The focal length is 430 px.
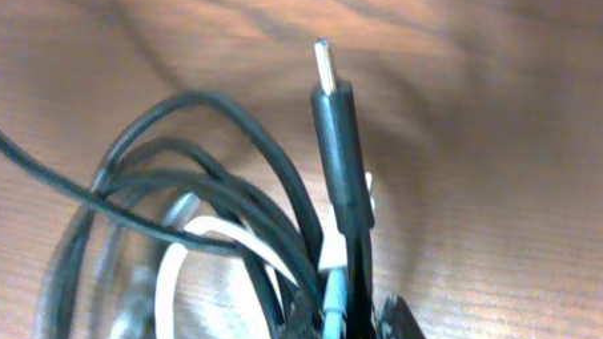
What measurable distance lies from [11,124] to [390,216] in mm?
189

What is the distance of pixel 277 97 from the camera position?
194 millimetres

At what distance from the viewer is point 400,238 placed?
0.176m

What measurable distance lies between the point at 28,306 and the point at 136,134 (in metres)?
0.098

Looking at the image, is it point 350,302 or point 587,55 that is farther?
point 587,55

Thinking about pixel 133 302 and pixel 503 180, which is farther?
pixel 133 302

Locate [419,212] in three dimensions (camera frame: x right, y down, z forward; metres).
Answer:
(0.049, 0.018, 0.175)

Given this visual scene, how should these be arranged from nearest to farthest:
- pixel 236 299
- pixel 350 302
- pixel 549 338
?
pixel 350 302, pixel 549 338, pixel 236 299

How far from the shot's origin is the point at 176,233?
190 mm

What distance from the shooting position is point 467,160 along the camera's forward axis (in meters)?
0.172

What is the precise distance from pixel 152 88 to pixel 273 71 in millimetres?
58

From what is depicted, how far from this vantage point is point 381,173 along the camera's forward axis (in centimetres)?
18.0

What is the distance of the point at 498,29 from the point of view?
6.84 inches

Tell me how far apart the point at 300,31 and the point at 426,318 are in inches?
5.30

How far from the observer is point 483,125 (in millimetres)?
172

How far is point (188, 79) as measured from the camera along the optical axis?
20.5 cm

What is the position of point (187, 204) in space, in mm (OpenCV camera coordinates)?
(-50, 15, 197)

